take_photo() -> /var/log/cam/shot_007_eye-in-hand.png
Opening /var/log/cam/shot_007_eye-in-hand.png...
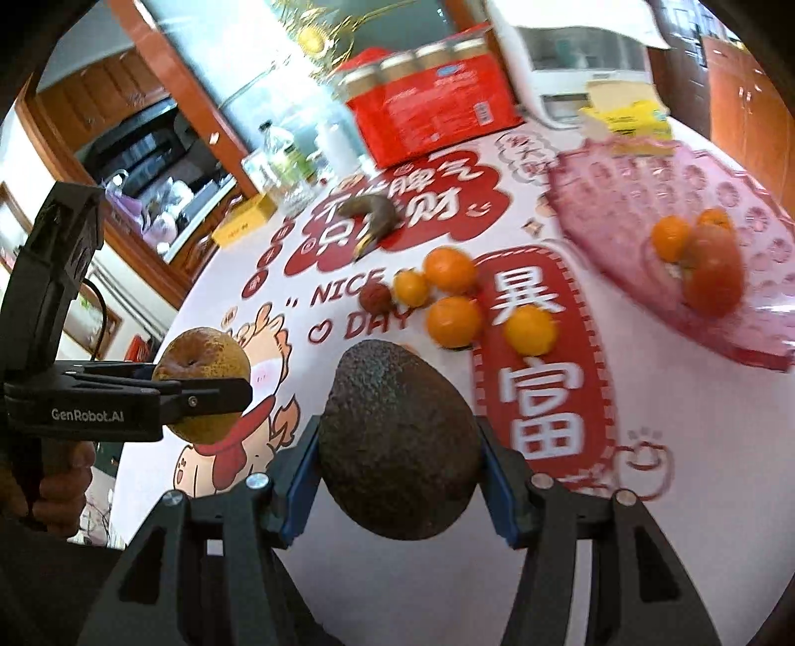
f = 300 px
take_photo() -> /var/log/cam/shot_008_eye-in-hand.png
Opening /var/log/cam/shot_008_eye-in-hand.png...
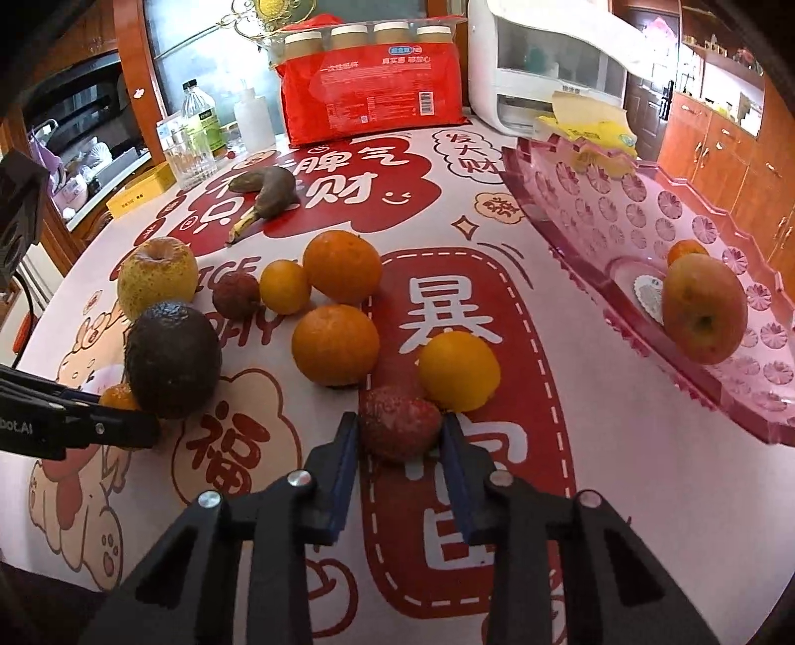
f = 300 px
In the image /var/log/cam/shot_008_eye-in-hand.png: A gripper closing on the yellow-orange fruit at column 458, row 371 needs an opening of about 3.3 centimeters.
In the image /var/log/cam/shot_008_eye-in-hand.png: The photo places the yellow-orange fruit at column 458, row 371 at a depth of 11.7 centimeters.
